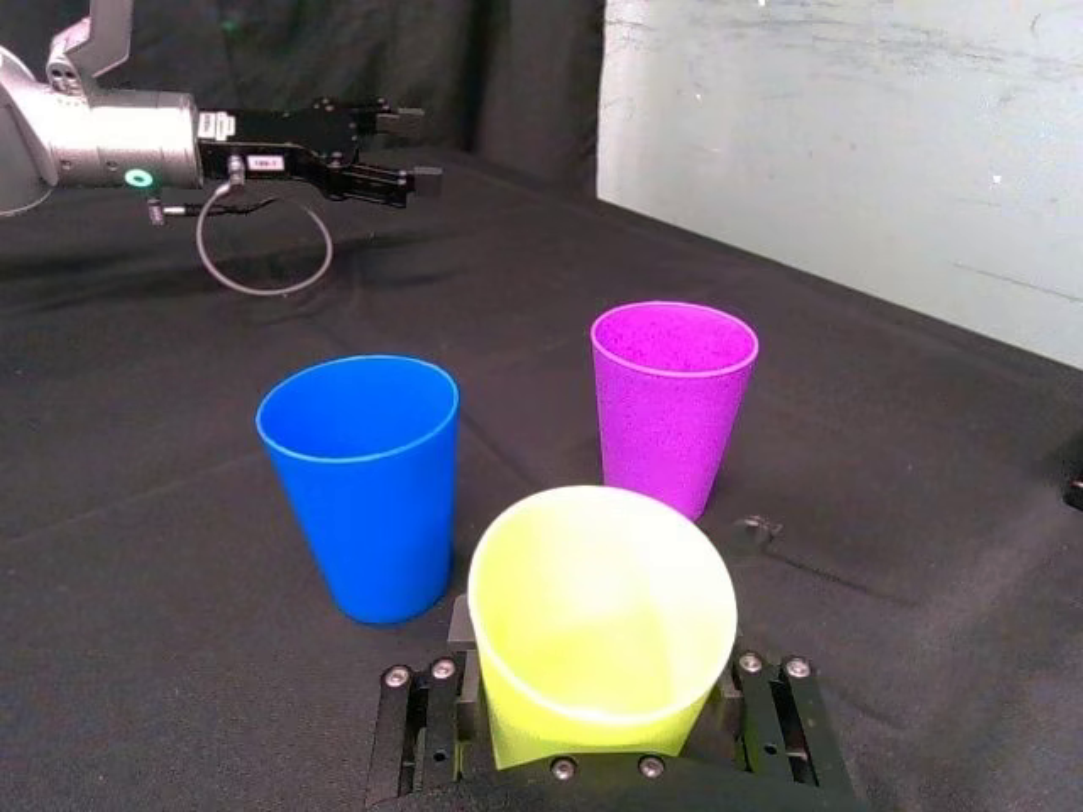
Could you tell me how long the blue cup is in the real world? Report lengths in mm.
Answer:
95 mm
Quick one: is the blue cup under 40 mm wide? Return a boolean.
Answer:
false
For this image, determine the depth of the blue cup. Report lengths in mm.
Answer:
191 mm
